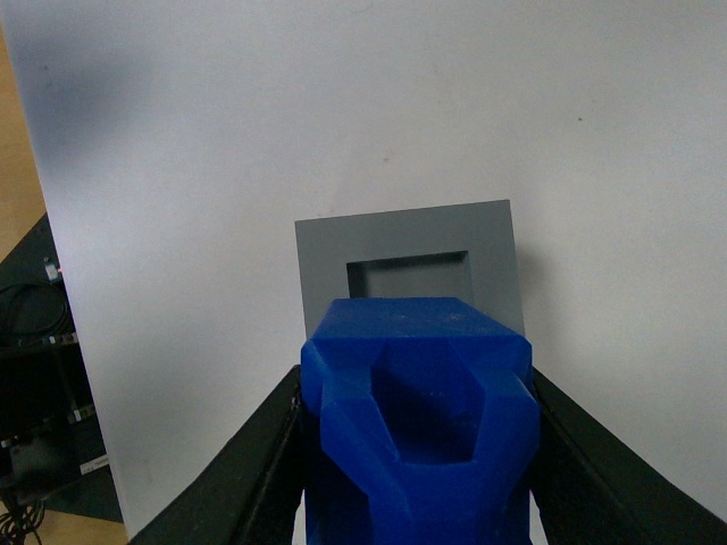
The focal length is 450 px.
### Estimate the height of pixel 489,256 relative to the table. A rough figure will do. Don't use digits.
eight centimetres

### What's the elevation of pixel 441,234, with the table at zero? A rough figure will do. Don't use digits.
eight centimetres

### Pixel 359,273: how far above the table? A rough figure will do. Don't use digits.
seven centimetres

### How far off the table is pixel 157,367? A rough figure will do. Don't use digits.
zero centimetres

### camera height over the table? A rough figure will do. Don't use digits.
twenty-seven centimetres

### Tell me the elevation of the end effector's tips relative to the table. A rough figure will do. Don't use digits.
sixteen centimetres

